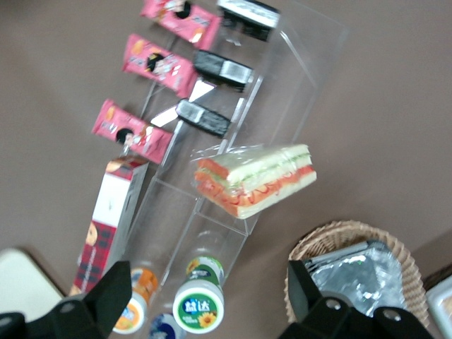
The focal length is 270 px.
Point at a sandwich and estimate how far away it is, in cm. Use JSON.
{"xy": [254, 180], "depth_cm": 26.0}
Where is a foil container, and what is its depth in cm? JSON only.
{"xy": [363, 279], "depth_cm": 47.5}
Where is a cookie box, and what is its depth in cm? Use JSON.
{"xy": [106, 226], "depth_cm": 40.4}
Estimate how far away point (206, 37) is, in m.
0.418
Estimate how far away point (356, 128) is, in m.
0.487
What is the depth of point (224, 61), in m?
0.339
